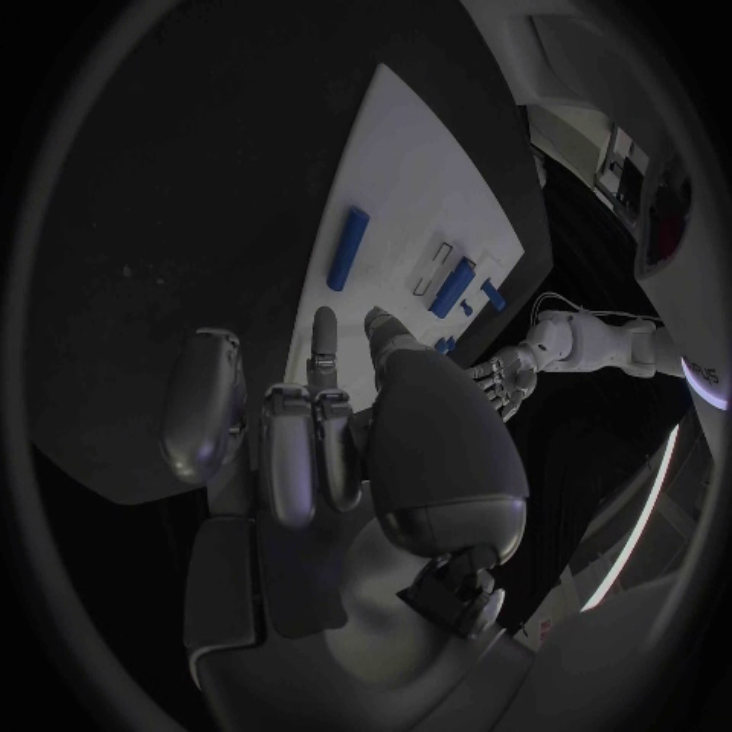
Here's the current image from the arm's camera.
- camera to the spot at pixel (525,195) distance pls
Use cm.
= 20
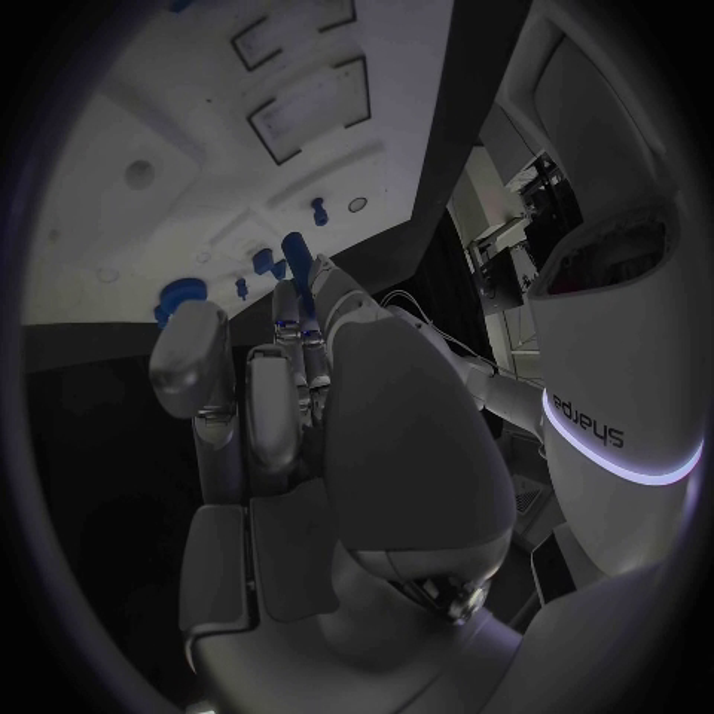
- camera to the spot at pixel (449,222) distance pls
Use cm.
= 120
